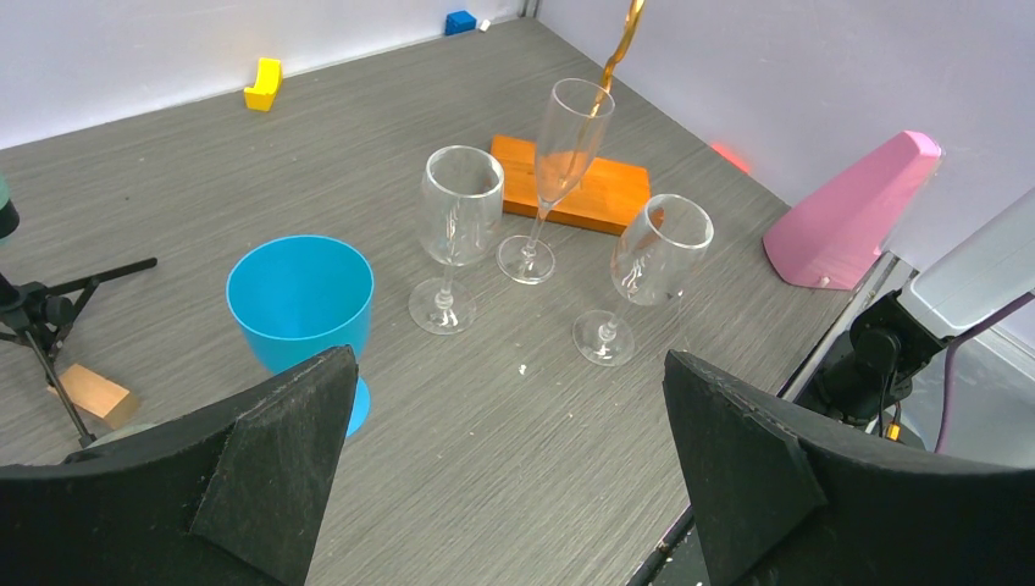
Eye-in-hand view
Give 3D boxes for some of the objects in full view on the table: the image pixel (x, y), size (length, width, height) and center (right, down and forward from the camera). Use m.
clear wine glass: [461, 193]; [0.064, 0.064, 0.181]; [-0.057, -0.035, 0.461] m

